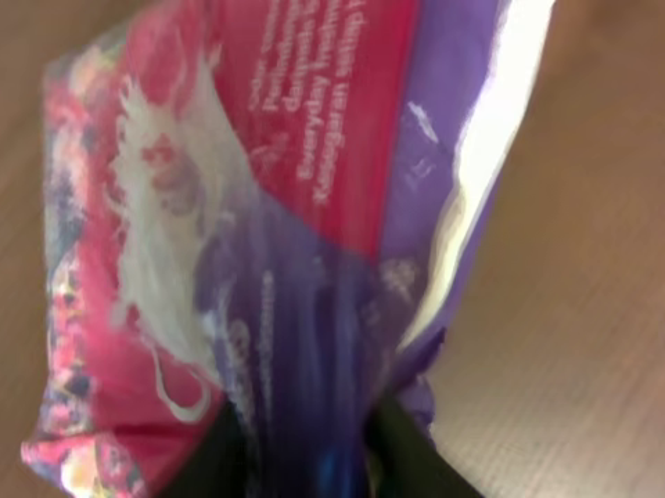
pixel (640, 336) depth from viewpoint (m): 0.229
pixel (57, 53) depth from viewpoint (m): 0.268
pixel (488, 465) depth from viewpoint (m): 0.231
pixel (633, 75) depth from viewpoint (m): 0.238
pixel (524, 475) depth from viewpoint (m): 0.230
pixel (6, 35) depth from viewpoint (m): 0.272
